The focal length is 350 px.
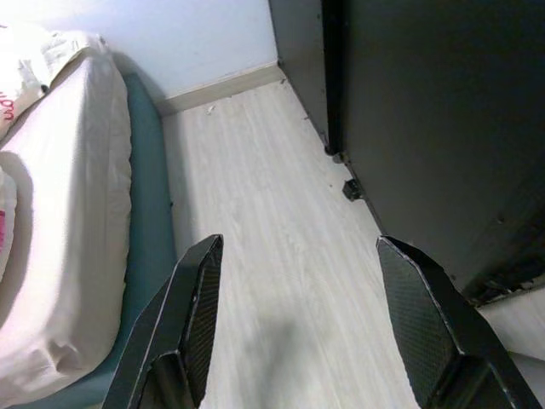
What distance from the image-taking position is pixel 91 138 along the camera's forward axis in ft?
2.360

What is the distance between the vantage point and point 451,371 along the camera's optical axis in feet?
0.229

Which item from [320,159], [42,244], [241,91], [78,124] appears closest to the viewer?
[42,244]

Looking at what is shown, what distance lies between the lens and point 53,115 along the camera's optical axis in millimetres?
739

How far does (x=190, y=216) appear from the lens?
1.019 m

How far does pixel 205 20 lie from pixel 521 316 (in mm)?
1108

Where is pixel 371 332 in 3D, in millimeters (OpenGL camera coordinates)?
(209, -279, -754)

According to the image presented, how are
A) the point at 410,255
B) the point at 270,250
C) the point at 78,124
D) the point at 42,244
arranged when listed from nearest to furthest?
the point at 410,255
the point at 42,244
the point at 78,124
the point at 270,250

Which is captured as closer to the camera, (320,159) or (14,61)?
(14,61)

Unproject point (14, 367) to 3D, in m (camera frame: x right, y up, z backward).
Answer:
(-0.337, -0.215, -0.462)

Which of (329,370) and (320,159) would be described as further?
(320,159)

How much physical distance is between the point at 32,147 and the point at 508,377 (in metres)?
0.815

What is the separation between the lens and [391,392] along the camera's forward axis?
2.254 ft

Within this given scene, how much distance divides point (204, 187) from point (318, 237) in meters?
0.389

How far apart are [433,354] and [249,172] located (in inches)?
39.58

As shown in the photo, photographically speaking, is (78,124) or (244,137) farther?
(244,137)

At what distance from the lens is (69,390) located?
57.4 cm

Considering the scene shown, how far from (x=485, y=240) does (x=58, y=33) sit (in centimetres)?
98.2

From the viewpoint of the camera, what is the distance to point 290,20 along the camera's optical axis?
85.6 centimetres

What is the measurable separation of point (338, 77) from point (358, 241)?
0.391 m

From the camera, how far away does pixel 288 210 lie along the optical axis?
3.169 feet

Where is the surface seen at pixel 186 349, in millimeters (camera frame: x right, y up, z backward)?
(-17, -29, -69)

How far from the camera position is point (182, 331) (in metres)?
0.070
